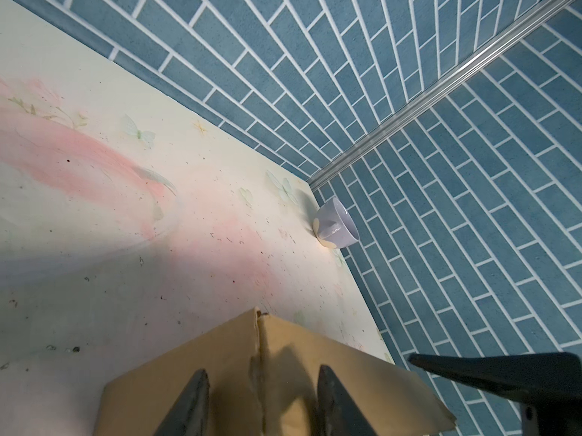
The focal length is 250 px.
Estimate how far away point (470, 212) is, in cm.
62.6
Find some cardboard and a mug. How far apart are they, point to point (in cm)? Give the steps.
Cardboard: at (261, 357), depth ≈ 9.3 cm
Mug: at (334, 225), depth ≈ 55.8 cm
Difference across the image ≈ 17.1 cm
Depth difference = 55.8 - 9.3 = 46.5 cm
Straight-line distance = sqrt(difference across the image^2 + depth difference^2) = sqrt(17.1^2 + 46.5^2) = 49.5 cm
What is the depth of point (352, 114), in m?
0.672
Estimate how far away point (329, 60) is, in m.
0.503
